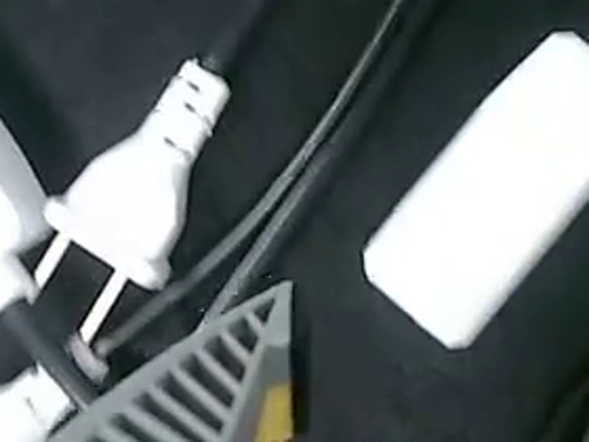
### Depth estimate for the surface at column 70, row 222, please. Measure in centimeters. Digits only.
17.0

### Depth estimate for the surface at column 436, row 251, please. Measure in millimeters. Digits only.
152

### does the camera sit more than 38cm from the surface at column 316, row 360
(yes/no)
No.

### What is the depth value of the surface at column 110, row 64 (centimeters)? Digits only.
17.9

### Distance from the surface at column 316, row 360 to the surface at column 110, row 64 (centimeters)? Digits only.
6.7

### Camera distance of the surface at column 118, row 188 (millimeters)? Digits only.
169

